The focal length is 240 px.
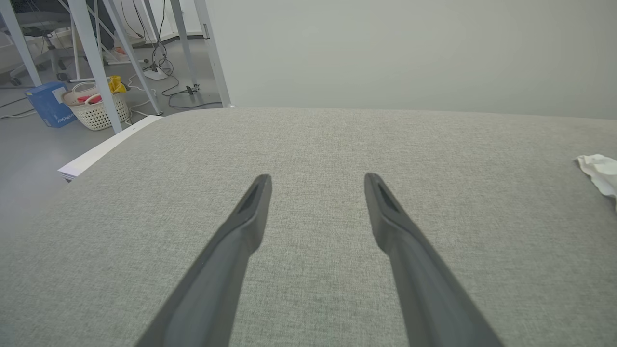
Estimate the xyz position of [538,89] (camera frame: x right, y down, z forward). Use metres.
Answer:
(0.524, -0.174, 0.512)

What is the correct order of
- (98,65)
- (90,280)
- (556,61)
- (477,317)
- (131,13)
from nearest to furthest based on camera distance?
(477,317), (90,280), (556,61), (98,65), (131,13)

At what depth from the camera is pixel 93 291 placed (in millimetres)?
165

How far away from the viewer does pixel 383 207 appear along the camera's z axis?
0.083m

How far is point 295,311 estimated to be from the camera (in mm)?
151

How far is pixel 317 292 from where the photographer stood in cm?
15.9

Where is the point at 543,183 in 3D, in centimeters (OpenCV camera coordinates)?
(23.0, 1.7, 22.1)

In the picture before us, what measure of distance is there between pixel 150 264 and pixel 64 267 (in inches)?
3.04

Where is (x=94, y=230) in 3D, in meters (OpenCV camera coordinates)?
(-0.199, 0.060, 0.210)

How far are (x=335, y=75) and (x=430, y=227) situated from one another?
1.565ft

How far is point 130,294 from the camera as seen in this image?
0.163 metres

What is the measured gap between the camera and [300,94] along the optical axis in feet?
2.064

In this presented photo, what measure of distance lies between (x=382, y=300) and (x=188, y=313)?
138mm

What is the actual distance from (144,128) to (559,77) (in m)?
0.846

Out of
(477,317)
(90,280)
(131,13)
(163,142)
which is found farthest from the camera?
(131,13)

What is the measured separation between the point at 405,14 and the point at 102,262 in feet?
1.997

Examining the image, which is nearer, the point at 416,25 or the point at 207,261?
the point at 207,261

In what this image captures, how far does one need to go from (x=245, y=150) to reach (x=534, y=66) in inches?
24.84

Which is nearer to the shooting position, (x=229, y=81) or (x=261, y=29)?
(x=261, y=29)

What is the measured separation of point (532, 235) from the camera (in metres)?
0.179

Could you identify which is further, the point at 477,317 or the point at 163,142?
the point at 163,142

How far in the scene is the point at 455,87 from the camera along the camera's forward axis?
1.787 ft

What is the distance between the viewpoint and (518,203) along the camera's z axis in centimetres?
20.3
